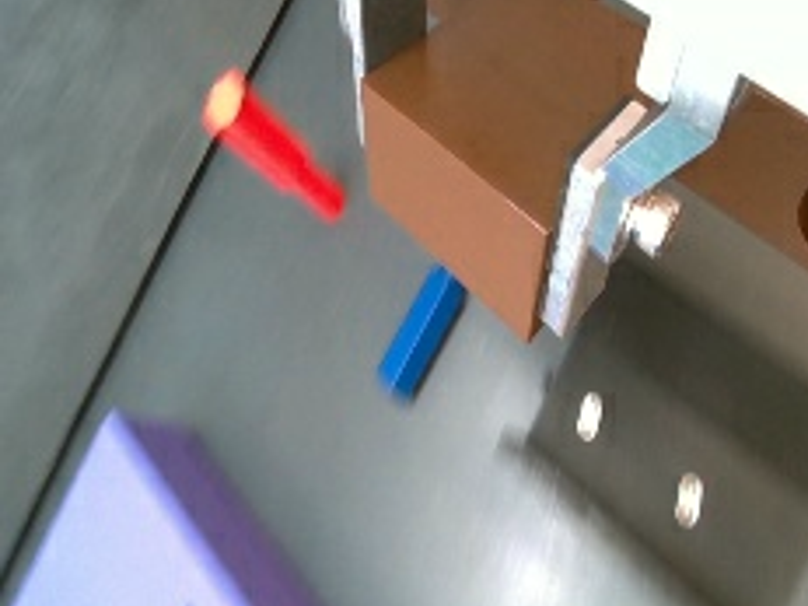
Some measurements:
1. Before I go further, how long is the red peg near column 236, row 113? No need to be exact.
0.10 meters
